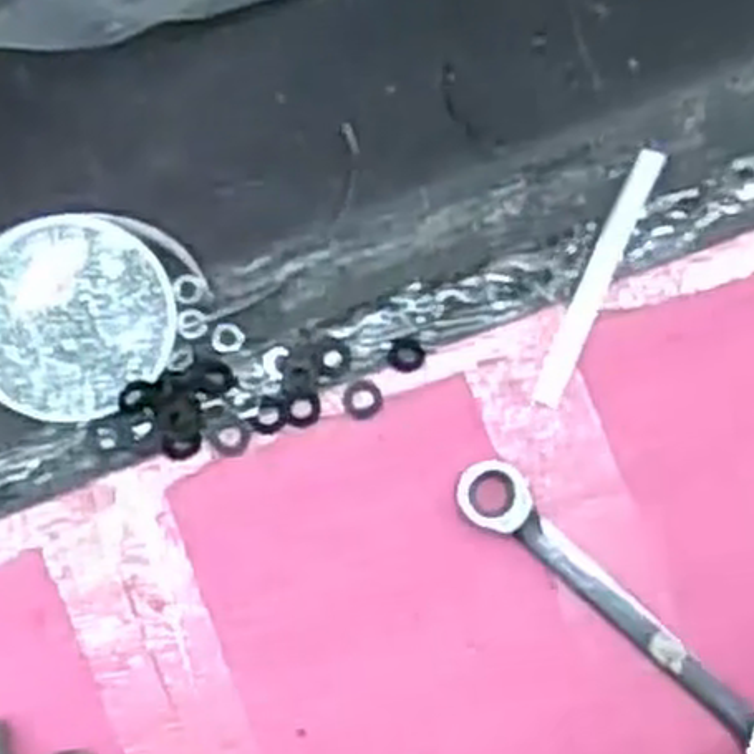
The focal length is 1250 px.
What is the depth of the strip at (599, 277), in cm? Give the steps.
Endpoints: (653, 149), (541, 406)
Real size ≈ 14.0 cm
Size in the image = √((653 − 541)² + (406 − 149)²) = 280 px
Distance = focal length × real size ÷ size in the image = 1250 × 14.0 ÷ 280 = 62.5 cm
